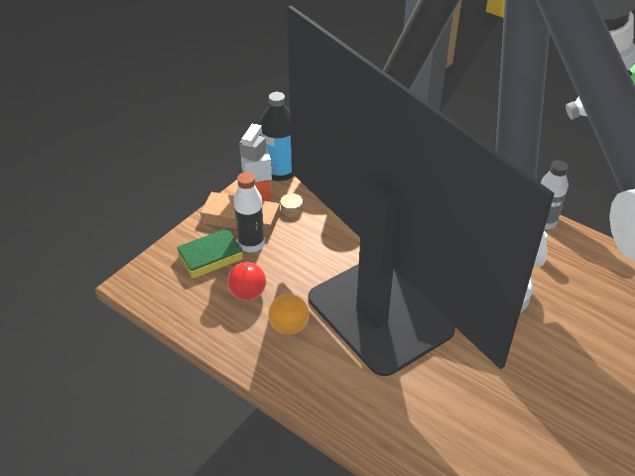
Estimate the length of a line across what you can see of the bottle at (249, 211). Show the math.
Actual size ≈ 4.7 cm
Edge pixels: (236, 213), (262, 211)
Size in pixels = √((262 - 236)² + (213 - 211)²) = 26 px
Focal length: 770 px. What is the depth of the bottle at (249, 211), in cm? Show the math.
Depth = focal length · actual size / size in pixels = 770 · 4.7 / 26 = 139.2 cm
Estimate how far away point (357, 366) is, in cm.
123.8
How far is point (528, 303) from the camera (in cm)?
132.2
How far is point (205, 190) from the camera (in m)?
2.648
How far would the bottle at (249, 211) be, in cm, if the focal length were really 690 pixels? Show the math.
Depth = focal length · actual size / size in pixels = 690 · 4.7 / 26 = 124.7 cm
